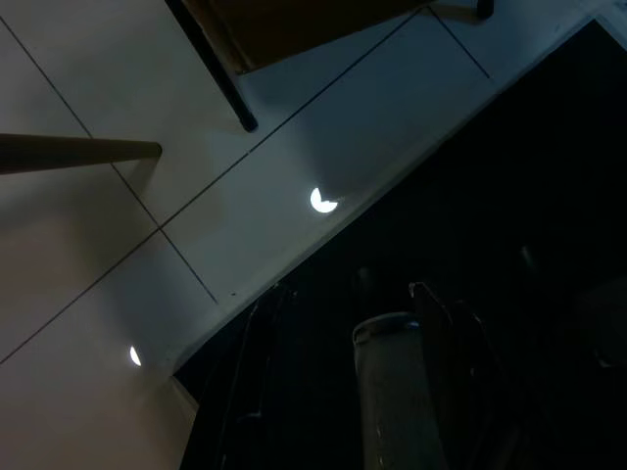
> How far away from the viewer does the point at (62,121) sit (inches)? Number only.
28.4
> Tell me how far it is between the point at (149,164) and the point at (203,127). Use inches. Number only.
4.7
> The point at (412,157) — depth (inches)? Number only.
26.4
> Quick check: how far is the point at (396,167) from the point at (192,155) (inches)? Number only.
14.2
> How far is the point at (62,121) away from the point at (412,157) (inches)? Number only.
25.4
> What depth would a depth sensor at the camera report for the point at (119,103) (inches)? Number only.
27.9
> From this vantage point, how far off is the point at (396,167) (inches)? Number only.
26.5
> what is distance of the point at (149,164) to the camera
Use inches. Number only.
27.9
